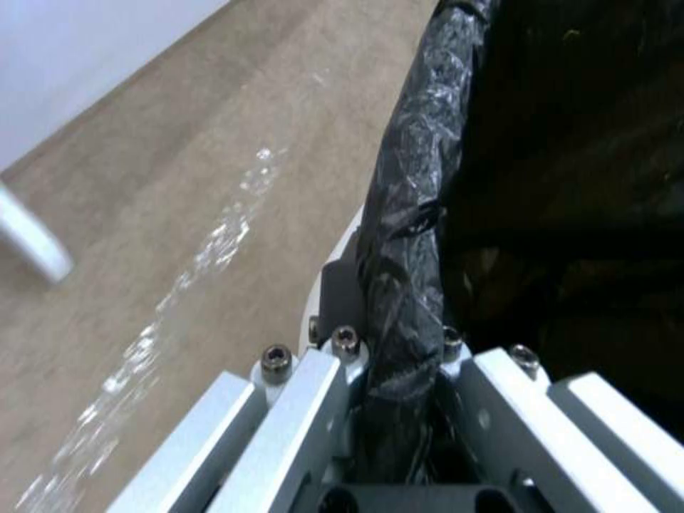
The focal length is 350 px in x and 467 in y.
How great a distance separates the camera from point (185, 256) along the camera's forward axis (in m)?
0.503

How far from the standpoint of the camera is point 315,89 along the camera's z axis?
742mm

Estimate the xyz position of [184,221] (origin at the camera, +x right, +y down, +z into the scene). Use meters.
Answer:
(-0.238, -0.039, 0.525)

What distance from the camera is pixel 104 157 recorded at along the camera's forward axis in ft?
1.741

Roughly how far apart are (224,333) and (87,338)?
0.160m

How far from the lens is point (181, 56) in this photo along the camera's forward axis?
66.8 centimetres

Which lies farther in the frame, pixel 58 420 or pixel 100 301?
pixel 100 301

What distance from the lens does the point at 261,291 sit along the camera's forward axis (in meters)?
0.515

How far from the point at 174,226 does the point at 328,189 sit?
0.854 ft

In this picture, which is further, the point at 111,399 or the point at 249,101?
the point at 249,101

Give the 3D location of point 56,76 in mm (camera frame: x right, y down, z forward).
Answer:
(-392, -185, 473)

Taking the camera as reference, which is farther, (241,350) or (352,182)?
(352,182)

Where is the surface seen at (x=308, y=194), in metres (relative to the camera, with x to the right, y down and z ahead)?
(-0.059, -0.081, 0.618)

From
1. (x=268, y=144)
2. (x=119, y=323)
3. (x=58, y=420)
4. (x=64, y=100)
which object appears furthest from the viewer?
(x=268, y=144)

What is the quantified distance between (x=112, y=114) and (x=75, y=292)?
24.7cm

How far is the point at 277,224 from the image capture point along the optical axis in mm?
571

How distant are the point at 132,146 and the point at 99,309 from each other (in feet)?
0.713

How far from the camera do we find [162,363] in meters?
0.435

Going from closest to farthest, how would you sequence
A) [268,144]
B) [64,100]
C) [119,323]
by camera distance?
[119,323] → [64,100] → [268,144]

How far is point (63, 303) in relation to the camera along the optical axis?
0.430 m

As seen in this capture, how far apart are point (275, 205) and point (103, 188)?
0.829 feet

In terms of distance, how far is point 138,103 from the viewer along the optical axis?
0.592 metres

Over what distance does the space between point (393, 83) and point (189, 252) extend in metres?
0.562
